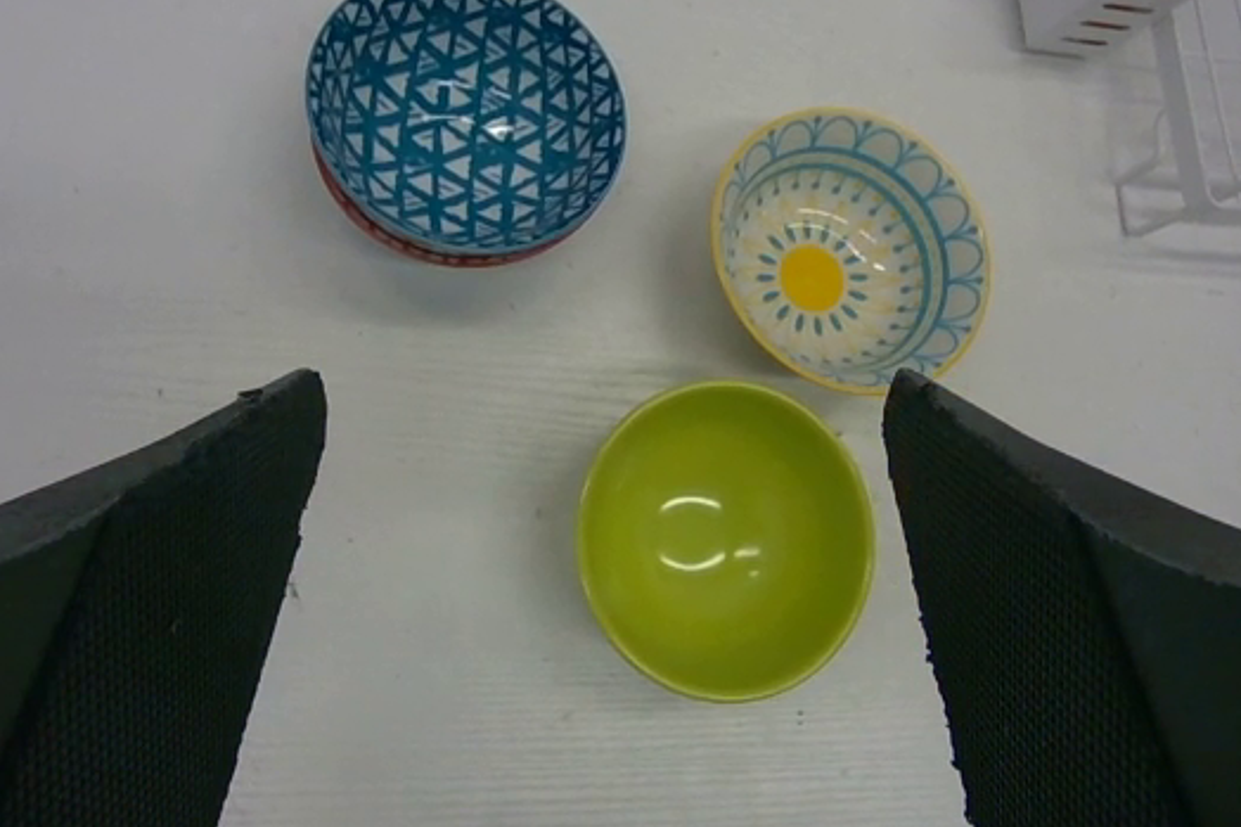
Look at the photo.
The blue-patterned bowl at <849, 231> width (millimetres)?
122
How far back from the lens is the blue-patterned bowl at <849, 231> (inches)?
16.7
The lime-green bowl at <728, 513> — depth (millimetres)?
369
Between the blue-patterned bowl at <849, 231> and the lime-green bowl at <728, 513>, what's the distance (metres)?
0.142
